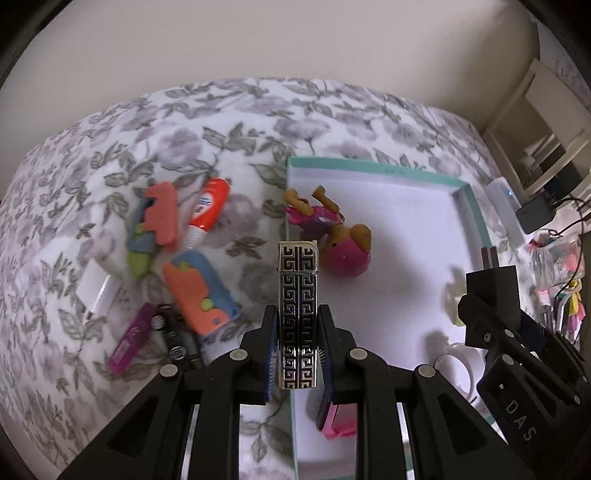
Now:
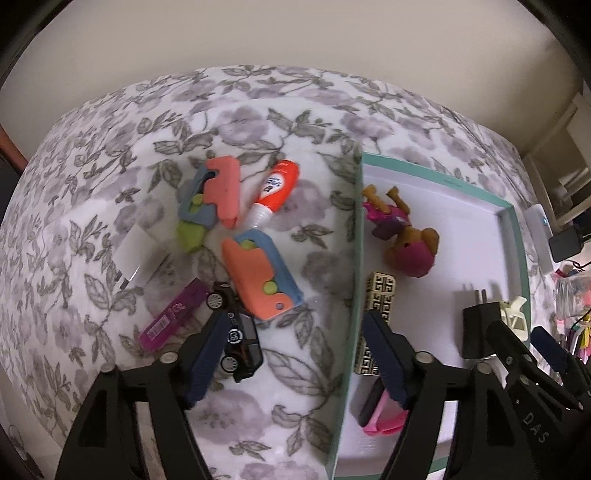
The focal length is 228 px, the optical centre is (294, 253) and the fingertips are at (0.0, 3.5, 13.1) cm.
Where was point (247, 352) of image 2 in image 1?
[191, 366]
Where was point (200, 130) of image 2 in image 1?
[143, 159]
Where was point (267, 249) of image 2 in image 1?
[201, 268]
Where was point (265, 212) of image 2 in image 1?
[198, 233]
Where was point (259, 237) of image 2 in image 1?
[194, 258]
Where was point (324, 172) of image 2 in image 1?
[256, 183]
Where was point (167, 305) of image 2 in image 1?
[126, 330]
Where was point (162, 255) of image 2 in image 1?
[117, 284]
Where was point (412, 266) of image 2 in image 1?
[344, 266]
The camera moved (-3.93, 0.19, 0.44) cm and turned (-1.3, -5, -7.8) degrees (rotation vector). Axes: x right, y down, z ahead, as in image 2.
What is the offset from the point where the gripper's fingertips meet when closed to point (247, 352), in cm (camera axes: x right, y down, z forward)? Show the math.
Match in image 1: (191, 366)
Lens distortion: too large to triangulate
Depth by eye ≈ 13.7 cm
Right of the camera ≈ -3.1 cm
Down from the camera ≈ 6.5 cm
From the fingertips = (right, down, depth) − fingertips = (-3.1, 6.5, 13.7) − (0.0, 3.5, 13.1) = (-3.1, 3.0, 0.6) cm
If I closed now, would that point be between the fingertips? no
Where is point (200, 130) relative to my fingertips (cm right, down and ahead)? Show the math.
Match in image 1: (143, 159)
Lens distortion: too large to triangulate
Depth by eye ≈ 23.1 cm
Right of the camera ≈ -11.4 cm
Down from the camera ≈ -15.0 cm
From the fingertips = (right, down, depth) − fingertips = (-11.4, -15.0, 23.1) − (0.0, 3.5, 13.1) = (-11.4, -18.5, 10.0) cm
If I closed now, would that point be between the fingertips? no
